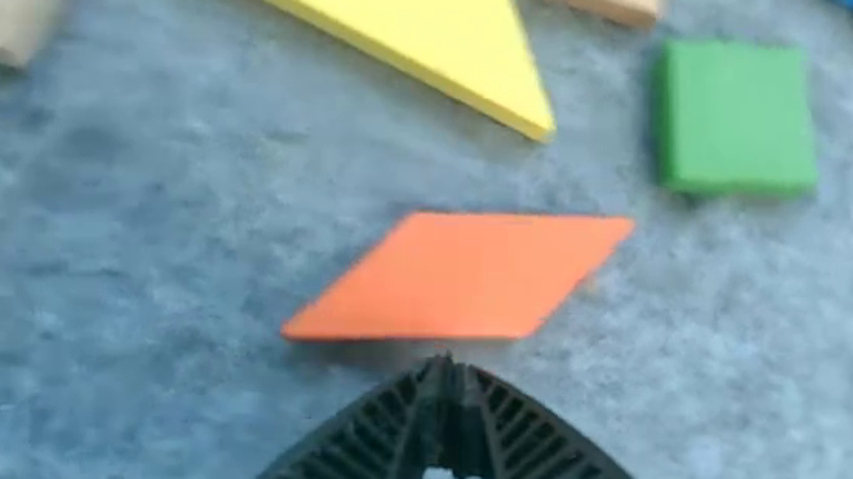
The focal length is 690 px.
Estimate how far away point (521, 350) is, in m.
0.147
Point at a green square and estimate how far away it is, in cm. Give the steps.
Pixel: (735, 119)
Opposite edges: (655, 118), (810, 118)
Size in pixels = 810 - 655 = 155 px
Actual size ≈ 3.6 cm
Distance = focal length × actual size / size in pixels = 690 × 3.6 / 155 = 16.0 cm
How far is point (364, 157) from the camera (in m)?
0.149
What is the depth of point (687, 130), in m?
0.154
